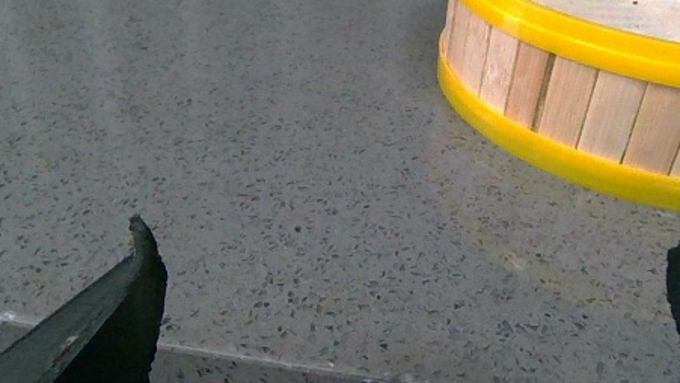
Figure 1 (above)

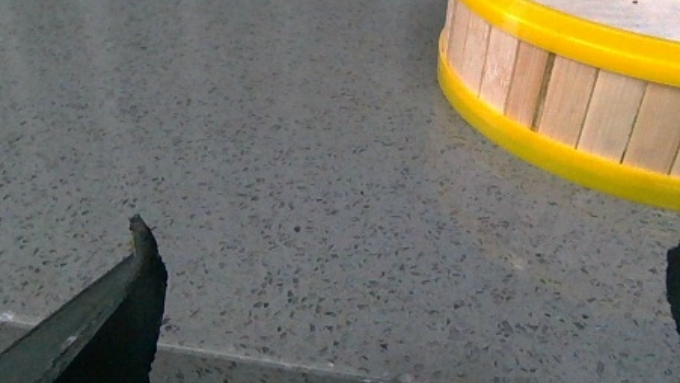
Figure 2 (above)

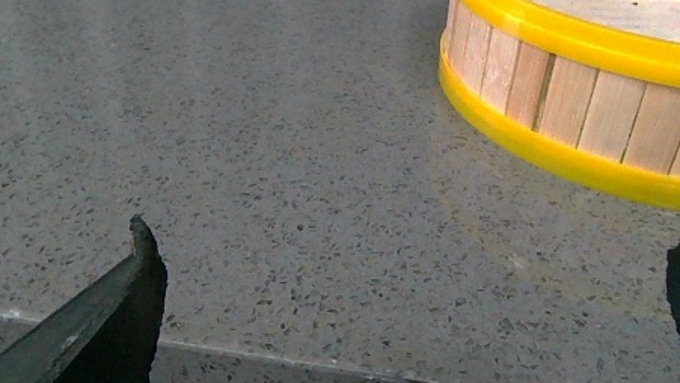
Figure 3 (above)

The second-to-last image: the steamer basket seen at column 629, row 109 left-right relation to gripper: right
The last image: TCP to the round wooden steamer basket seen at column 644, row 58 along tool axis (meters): 0.12
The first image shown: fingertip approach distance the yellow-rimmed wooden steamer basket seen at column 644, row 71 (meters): 0.12
